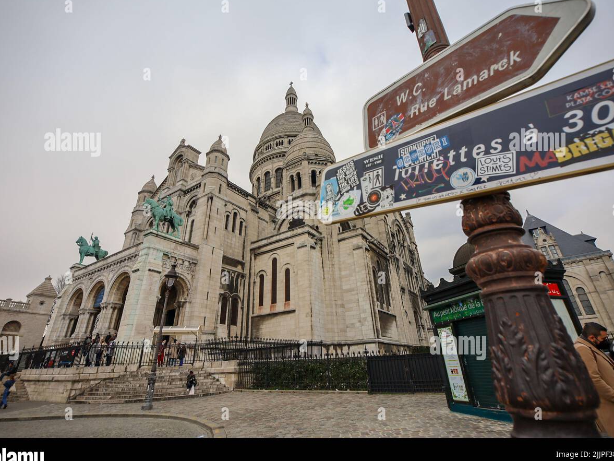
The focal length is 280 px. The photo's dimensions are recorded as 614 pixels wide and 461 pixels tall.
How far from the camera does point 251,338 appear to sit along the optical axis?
2018 centimetres

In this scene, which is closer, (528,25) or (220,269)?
(528,25)

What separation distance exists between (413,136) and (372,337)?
1757 centimetres

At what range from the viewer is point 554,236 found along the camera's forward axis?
30815mm

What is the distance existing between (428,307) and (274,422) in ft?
16.8

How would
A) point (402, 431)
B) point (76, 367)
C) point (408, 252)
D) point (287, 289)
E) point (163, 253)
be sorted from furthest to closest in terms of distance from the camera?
point (408, 252) > point (287, 289) > point (163, 253) > point (76, 367) > point (402, 431)

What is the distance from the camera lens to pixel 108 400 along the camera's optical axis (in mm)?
9814

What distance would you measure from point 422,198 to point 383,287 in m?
22.5

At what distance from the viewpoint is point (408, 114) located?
256 centimetres

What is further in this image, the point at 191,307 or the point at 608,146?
the point at 191,307

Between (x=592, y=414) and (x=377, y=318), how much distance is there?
19.0 m

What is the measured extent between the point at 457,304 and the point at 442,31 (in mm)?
6455

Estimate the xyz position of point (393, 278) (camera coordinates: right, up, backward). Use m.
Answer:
(7.87, -4.43, -25.37)

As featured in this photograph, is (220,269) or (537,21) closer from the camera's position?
(537,21)

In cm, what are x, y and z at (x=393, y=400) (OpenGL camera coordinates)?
(282, -554, -895)

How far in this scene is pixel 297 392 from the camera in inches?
462

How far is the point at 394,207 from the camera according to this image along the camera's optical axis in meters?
2.05

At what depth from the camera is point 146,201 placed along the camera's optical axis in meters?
19.7

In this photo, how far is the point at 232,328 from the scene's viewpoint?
20.1 metres

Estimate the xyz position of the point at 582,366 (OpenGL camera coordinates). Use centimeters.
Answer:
(133, -65, -133)

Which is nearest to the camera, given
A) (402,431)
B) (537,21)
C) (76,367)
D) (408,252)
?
(537,21)

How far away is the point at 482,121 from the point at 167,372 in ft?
49.3

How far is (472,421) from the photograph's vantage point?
5.77 m
